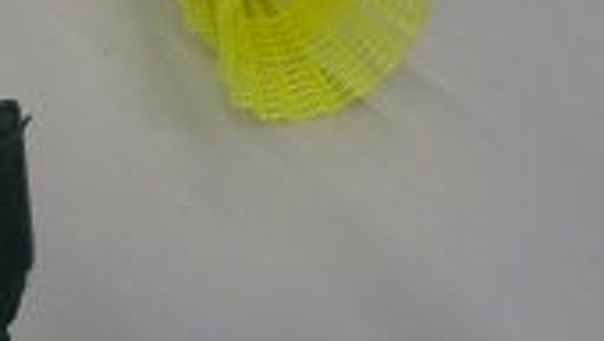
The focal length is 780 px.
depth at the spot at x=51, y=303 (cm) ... 16
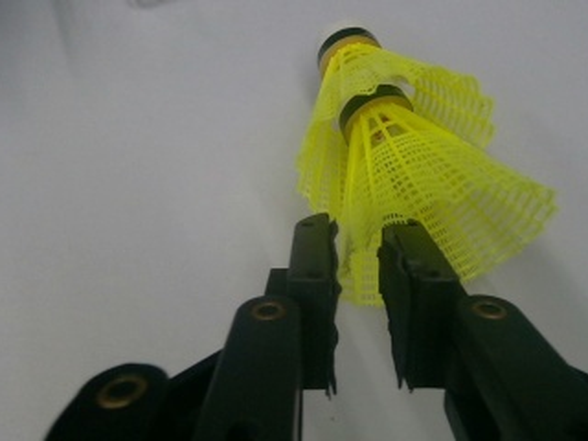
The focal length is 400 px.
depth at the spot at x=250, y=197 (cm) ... 16
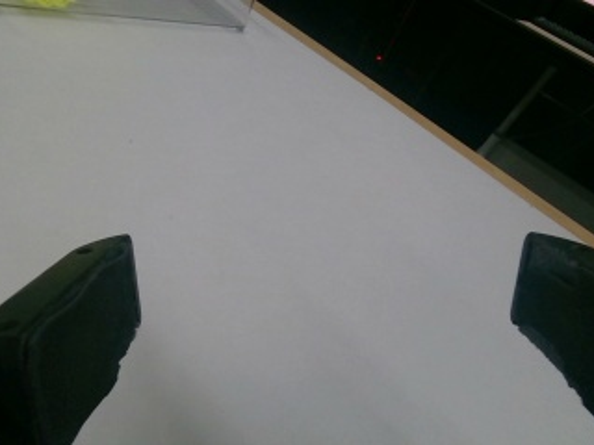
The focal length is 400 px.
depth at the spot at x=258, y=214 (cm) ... 22
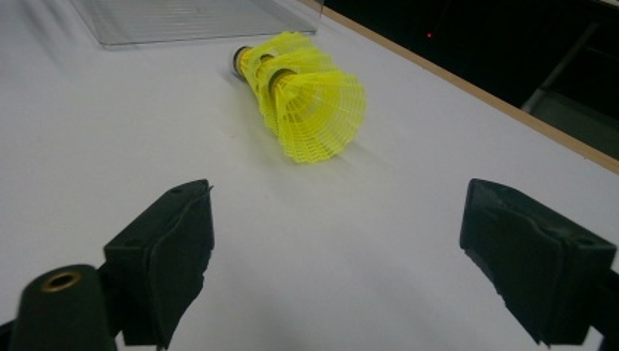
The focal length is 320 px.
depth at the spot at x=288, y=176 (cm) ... 21
